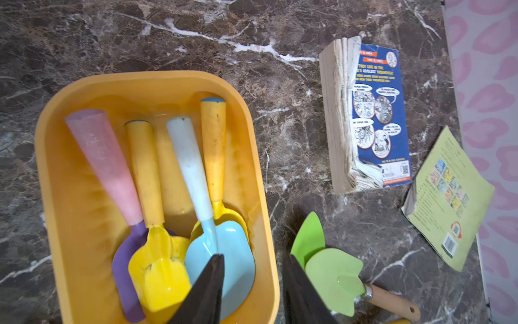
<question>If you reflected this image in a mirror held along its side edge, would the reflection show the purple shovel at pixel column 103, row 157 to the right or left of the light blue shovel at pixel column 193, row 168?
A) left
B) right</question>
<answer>B) right</answer>
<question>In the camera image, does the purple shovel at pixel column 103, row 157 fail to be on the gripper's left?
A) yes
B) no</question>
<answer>B) no</answer>
